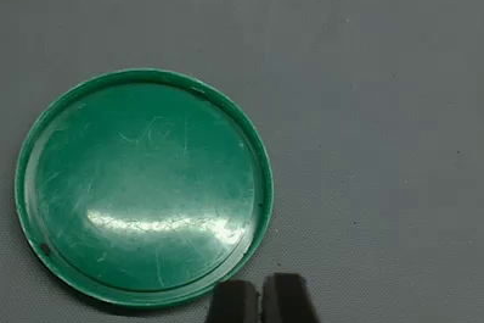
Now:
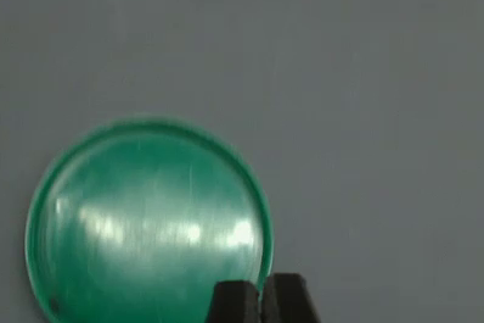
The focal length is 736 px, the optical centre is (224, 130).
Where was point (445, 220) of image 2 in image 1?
[447, 171]
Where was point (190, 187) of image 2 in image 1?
[186, 136]
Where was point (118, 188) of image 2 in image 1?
[112, 137]
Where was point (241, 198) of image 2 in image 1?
[239, 147]
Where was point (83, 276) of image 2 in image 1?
[75, 222]
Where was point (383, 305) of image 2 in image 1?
[389, 253]
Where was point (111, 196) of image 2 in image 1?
[104, 145]
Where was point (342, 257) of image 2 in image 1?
[344, 207]
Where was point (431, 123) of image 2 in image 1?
[427, 80]
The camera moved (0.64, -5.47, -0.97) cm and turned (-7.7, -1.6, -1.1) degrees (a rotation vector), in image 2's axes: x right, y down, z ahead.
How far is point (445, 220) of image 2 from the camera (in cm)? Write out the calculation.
Same point in image 1: (447, 171)
Lens distortion: small
Without the rotation = (447, 171) rotated by (7.7, 1.6, 1.1) degrees = (470, 76)
Disparity in y = 76 - 220 = -144 px
Pixels from centre = 76 - 130 = -54 px
Depth = (focal length * move down - pixels from centre * move ahead) / disparity = (736 * (-5.47) - (-54) * (-0.97)) / (-144) = (-4025.92 - 52.38) / (-144) = -4078.3 / (-144) = 28.3 cm
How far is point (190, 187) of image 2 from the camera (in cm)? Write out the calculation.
Same point in image 1: (186, 136)
Lens distortion: small
Without the rotation = (186, 136) rotated by (7.7, 1.6, 1.1) degrees = (207, 36)
Disparity in y = 36 - 187 = -151 px
Pixels from centre = 36 - 130 = -94 px
Depth = (focal length * move down - pixels from centre * move ahead) / disparity = (736 * (-5.47) - (-94) * (-0.97)) / (-151) = (-4025.92 - 91.18) / (-151) = -4117.1 / (-151) = 27.3 cm
